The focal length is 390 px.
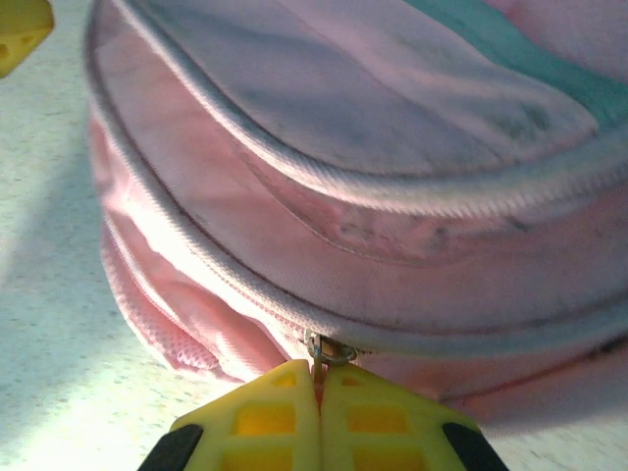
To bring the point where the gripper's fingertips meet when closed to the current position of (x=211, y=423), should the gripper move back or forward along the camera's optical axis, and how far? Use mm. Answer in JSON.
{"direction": "back", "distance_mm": 29}

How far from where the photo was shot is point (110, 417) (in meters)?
0.267

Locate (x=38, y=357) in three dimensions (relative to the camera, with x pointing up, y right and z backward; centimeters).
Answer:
(-9.2, -21.6, -29.6)

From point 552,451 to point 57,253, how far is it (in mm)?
357

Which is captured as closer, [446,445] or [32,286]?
[446,445]

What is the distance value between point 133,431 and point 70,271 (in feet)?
0.435

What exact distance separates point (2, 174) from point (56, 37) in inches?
5.30

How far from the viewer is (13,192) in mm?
337

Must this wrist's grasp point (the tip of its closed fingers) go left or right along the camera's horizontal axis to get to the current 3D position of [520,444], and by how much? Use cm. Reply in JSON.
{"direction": "right", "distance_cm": 9.9}

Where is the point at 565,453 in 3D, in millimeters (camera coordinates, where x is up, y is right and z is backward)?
(-101, 118, -180)

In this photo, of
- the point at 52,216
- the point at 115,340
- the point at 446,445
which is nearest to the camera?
the point at 446,445

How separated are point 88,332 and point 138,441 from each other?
88mm

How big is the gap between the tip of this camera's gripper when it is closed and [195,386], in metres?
0.185

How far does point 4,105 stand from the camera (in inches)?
14.15

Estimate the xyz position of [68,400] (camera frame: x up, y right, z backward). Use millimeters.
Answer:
(-119, -183, -281)

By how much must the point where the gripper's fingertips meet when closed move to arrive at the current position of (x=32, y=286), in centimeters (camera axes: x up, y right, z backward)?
(-0.4, -23.2, -21.8)

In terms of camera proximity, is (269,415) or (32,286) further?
(32,286)

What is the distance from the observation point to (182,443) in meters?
0.058

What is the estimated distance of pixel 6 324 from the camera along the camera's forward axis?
1.029 ft

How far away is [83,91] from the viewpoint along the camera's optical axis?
327 mm

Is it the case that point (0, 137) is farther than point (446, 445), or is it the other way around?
point (0, 137)

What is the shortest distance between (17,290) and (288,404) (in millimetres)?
345

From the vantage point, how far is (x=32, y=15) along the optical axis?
17.1 centimetres

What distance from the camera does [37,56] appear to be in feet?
1.162

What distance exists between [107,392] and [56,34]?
0.321 m

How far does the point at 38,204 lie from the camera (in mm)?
323

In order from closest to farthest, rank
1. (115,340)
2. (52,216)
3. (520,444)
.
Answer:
(520,444) < (115,340) < (52,216)
